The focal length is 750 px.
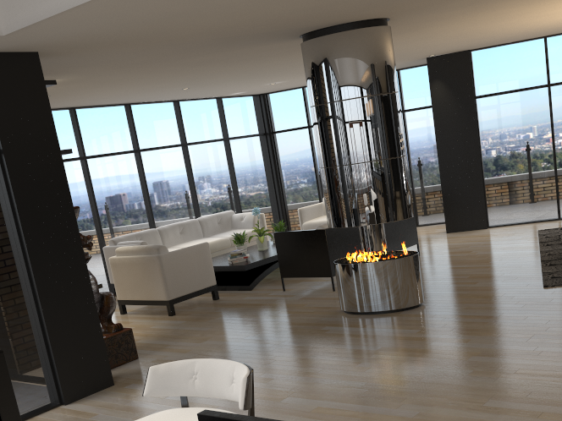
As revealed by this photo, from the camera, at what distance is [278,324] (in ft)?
24.9

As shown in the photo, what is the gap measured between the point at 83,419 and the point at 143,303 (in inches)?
147

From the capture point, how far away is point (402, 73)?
522 inches

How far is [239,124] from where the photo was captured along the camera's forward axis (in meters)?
13.7

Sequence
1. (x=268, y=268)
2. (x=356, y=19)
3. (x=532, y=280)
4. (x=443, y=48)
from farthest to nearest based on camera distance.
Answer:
(x=443, y=48) > (x=268, y=268) > (x=532, y=280) > (x=356, y=19)

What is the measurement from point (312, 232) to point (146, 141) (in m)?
4.21

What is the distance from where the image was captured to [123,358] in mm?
6992

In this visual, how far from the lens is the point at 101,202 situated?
11.3 m

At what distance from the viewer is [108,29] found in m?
5.63

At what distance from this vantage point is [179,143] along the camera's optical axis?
1254 cm

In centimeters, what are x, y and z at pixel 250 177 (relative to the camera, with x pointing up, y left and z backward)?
(58, 54, -1376)

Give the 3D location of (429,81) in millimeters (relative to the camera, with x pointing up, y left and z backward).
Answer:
(1973, -2302, -11852)

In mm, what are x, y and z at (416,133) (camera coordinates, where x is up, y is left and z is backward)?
(1339, -2380, -13292)

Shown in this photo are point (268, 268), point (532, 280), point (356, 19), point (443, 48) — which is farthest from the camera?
point (443, 48)

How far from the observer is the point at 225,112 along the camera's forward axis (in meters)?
13.4

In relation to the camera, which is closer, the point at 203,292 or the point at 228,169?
the point at 203,292

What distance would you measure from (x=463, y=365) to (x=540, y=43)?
7492mm

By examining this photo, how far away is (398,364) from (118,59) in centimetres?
380

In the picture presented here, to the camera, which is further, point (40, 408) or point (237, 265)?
point (237, 265)

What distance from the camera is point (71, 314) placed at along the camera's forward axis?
6092 mm

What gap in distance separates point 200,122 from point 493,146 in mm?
4829

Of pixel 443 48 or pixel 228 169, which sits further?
pixel 228 169

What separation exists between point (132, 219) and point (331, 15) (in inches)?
240
